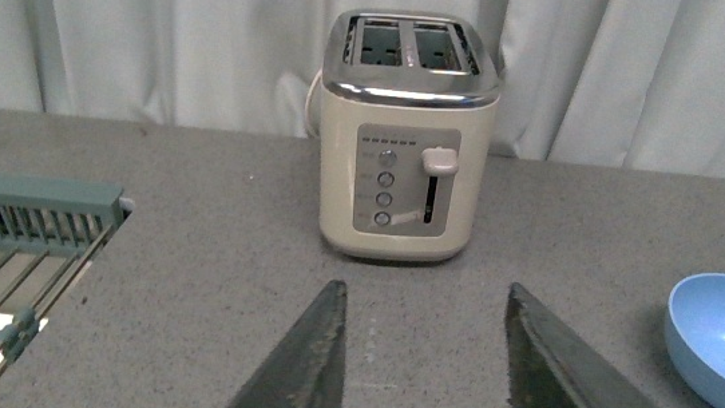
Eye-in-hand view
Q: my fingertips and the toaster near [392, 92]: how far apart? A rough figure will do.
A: I'd put it at 33 cm.
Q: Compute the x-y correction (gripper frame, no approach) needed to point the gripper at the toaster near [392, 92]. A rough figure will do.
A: The gripper should go 1 cm to the right and 7 cm down.
